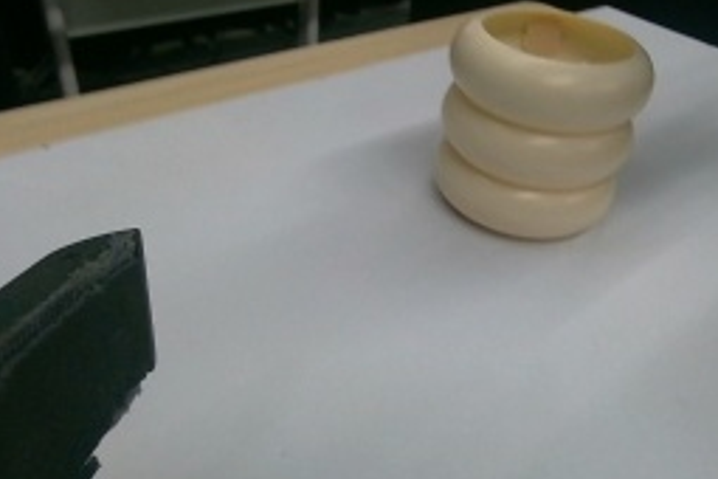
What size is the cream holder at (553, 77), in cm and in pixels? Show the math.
Real span ≈ 12.7 cm
Edges: (497, 228), (568, 14)
Span in the image = √((568 − 497)² + (228 − 14)²) = 225 px
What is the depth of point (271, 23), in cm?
222.8
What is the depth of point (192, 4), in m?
1.69
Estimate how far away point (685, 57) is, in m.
0.58
